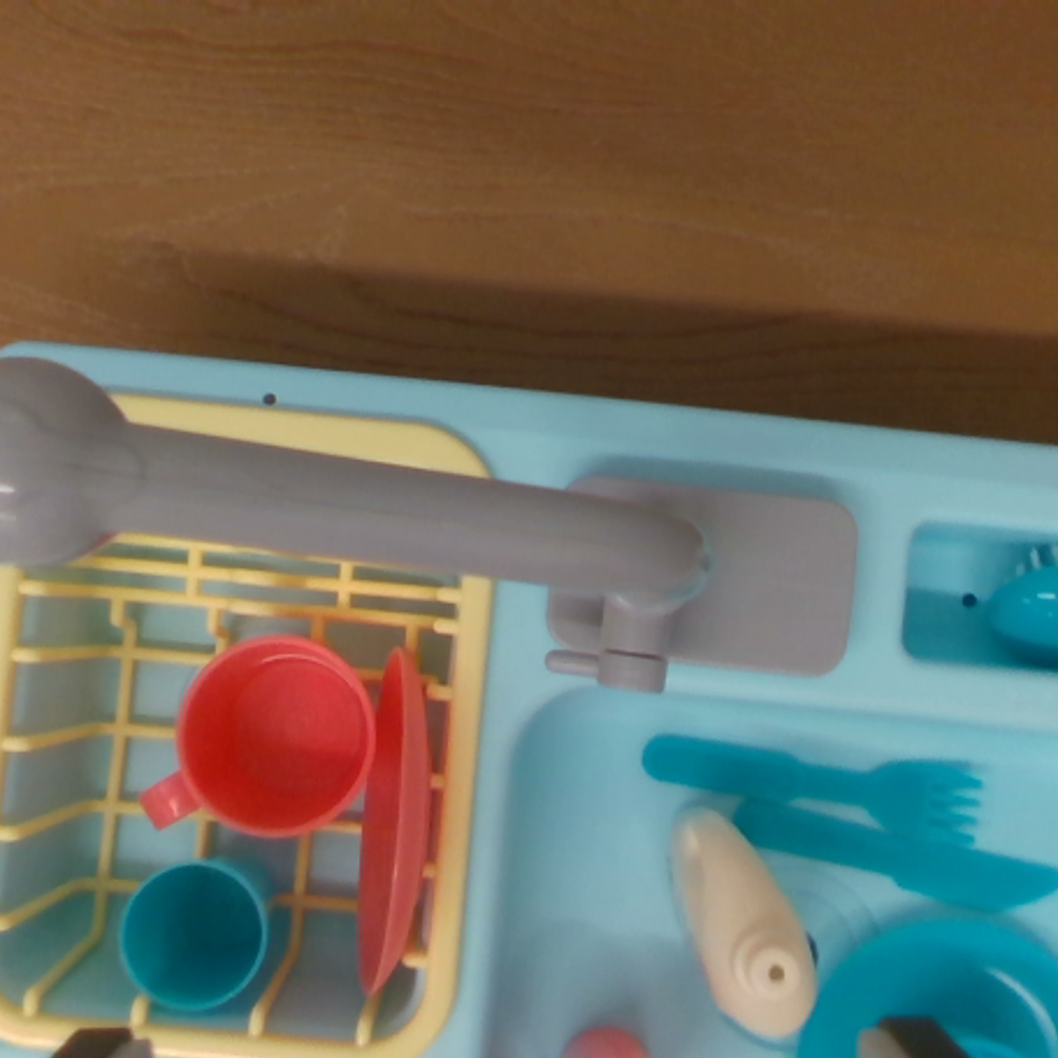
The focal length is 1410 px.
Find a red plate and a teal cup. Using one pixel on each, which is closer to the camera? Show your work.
Red plate: at (393, 813), depth ≈ 39.2 cm
Teal cup: at (196, 936), depth ≈ 44.7 cm
Depths: 39.2 < 44.7
Closer: red plate
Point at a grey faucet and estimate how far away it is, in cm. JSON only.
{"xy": [319, 499], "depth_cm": 22.8}
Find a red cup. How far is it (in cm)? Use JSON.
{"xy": [272, 738], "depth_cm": 45.8}
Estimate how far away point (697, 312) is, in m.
0.513
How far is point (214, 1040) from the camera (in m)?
0.400
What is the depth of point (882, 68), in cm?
51.7
